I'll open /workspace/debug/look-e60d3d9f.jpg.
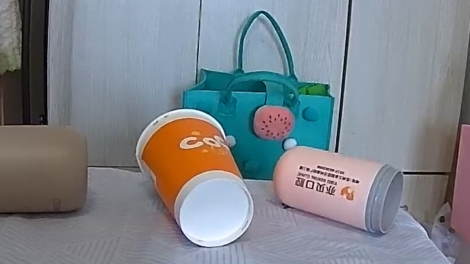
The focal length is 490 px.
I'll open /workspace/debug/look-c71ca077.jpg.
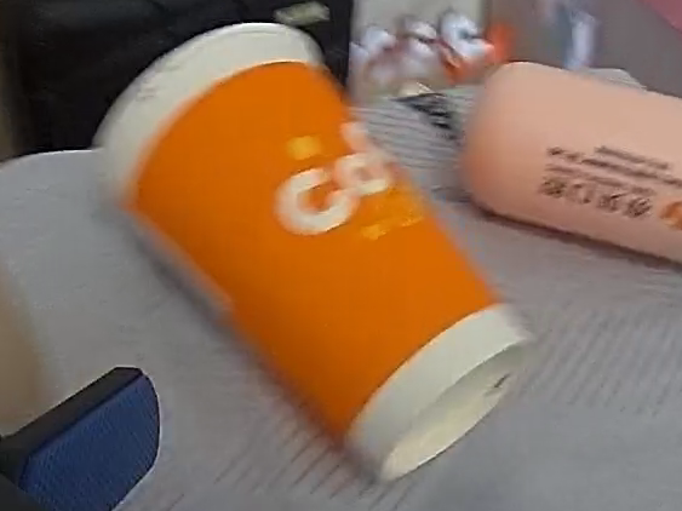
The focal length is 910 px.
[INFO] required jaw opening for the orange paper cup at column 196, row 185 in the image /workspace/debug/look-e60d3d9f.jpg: 6 centimetres
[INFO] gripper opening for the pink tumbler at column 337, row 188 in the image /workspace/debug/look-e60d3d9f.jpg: 6 centimetres
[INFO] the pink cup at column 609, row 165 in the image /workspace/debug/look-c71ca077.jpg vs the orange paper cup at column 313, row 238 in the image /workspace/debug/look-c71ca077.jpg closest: The orange paper cup
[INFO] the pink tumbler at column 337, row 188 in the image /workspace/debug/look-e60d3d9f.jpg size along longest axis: 12 centimetres
